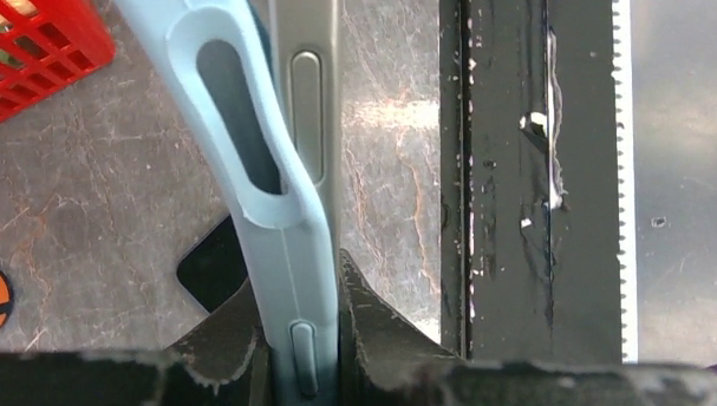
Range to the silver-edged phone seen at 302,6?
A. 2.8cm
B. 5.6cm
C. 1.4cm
B
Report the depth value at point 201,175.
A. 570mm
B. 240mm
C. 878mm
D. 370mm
D
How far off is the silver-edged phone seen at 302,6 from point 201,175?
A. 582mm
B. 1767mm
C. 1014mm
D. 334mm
D
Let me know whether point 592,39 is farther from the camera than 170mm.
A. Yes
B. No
A
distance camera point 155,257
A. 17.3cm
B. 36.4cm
B
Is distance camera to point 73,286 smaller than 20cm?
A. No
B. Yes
A
